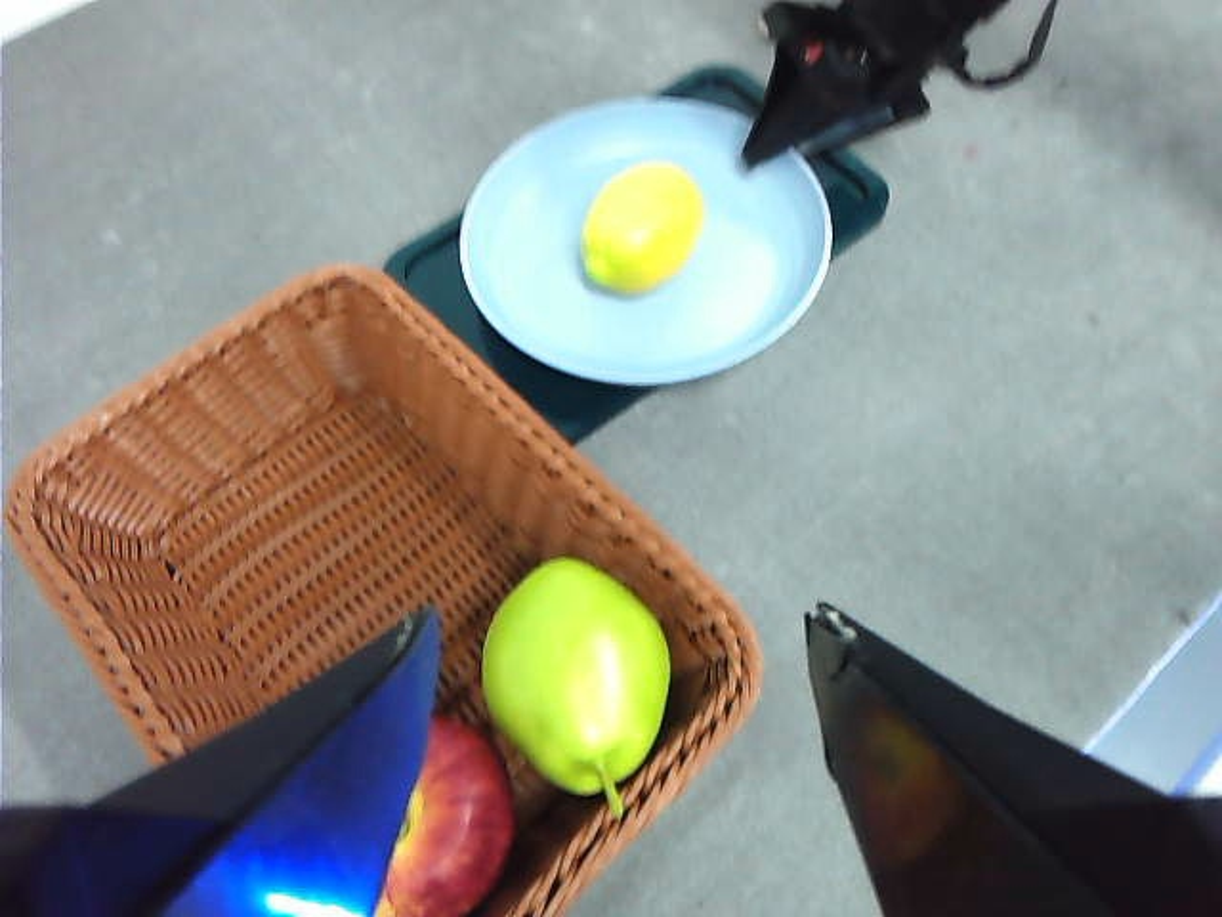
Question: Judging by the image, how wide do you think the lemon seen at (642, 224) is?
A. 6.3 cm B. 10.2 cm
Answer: A

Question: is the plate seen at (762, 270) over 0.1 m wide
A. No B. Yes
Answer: B

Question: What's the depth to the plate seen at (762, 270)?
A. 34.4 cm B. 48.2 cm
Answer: B

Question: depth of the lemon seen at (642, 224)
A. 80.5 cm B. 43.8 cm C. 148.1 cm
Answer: B

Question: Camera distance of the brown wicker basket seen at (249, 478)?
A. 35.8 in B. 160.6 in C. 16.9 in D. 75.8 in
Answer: C

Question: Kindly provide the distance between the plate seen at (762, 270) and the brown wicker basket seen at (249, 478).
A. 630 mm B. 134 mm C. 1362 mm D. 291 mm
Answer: D

